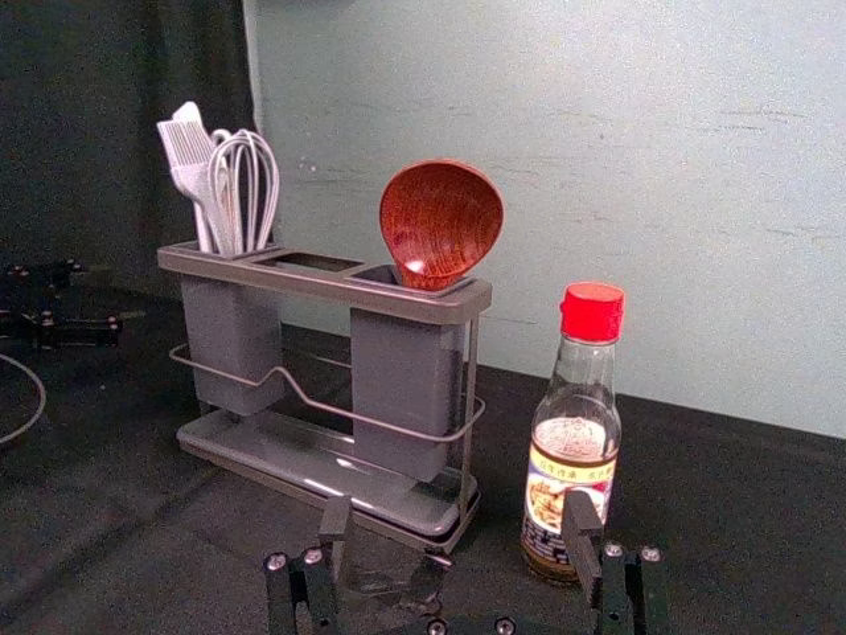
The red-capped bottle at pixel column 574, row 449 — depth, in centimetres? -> 25.1 centimetres
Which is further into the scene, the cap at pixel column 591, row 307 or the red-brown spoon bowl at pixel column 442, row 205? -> the red-brown spoon bowl
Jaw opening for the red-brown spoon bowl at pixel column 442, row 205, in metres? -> 0.064 metres
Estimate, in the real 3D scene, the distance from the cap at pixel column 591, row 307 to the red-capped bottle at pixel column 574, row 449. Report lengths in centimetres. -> 7.3 centimetres
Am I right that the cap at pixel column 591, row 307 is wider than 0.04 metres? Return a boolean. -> false
